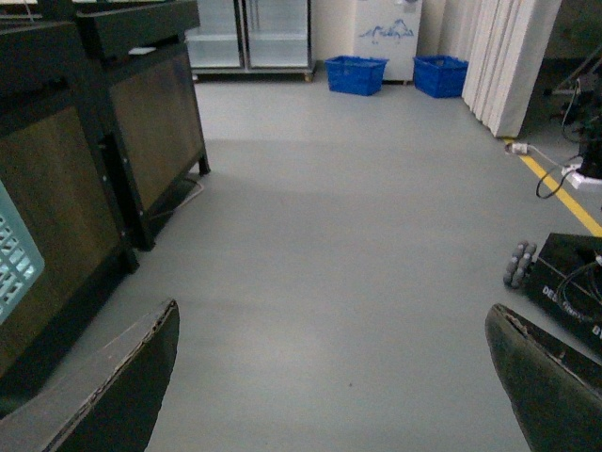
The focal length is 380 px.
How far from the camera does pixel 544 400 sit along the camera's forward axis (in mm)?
78

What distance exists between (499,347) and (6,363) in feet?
2.953

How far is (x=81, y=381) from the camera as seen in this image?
68mm

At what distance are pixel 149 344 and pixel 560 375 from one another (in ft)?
0.277

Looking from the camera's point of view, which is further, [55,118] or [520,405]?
[55,118]

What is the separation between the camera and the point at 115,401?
0.070 meters

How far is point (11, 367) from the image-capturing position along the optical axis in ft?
2.444

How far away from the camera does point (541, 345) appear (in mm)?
80

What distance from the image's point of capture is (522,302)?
3.497 ft

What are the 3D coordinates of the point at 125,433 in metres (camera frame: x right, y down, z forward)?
(-0.035, 0.041, 0.075)

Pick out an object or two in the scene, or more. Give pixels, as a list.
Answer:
- dark wooden cabinet [141,121]
- basket [14,260]

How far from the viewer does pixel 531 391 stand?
8.2cm

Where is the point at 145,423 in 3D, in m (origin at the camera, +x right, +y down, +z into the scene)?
(-0.034, 0.042, 0.082)

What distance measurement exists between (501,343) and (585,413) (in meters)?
0.024

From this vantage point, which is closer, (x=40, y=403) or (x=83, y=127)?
(x=40, y=403)

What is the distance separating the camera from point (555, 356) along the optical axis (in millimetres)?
76

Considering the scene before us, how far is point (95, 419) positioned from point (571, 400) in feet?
0.290
